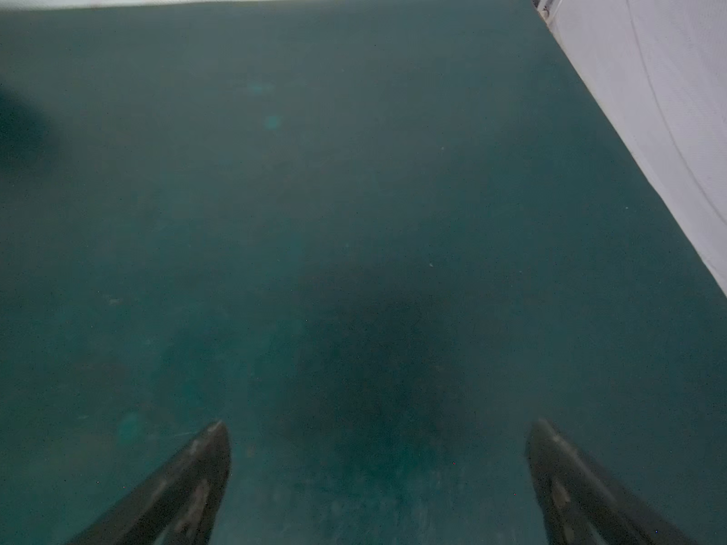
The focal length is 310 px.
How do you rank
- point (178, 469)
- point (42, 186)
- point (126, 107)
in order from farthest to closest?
point (126, 107)
point (42, 186)
point (178, 469)

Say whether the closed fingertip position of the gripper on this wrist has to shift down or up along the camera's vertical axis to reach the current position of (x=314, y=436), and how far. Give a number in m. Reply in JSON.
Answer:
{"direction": "down", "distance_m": 0.038}

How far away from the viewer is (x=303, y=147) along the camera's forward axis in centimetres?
26.5

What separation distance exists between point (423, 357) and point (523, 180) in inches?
6.83

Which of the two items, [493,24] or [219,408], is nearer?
[219,408]

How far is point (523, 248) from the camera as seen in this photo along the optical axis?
0.766ft

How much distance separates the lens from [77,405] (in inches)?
6.97

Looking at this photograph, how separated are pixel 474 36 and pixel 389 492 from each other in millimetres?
421

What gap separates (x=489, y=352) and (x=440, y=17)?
0.368 metres

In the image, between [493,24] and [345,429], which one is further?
[493,24]

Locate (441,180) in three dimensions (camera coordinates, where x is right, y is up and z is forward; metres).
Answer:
(0.067, 0.073, 0.257)

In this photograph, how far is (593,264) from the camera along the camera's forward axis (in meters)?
0.231

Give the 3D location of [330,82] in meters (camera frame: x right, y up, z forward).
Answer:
(-0.033, 0.176, 0.302)

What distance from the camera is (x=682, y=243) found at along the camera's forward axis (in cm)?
24.5

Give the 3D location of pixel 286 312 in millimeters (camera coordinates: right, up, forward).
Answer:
(-51, -25, 204)

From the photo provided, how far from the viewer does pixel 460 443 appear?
177 millimetres

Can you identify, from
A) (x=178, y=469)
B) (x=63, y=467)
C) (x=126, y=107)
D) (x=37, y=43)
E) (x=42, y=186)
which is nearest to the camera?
(x=178, y=469)

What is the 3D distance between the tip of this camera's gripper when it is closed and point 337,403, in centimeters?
9.2

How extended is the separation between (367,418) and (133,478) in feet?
0.419

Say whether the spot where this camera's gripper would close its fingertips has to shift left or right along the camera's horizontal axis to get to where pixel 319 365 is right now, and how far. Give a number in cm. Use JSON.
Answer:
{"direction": "left", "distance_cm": 2.9}

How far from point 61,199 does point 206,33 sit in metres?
0.217

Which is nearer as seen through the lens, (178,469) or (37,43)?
(178,469)

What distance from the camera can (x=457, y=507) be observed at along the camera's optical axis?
16.4 cm

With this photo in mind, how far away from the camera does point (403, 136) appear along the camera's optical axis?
0.277 meters

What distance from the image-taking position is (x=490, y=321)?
0.208m

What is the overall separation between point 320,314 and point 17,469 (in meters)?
0.174

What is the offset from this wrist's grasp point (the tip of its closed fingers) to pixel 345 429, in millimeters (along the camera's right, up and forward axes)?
(-12, -35, 82)
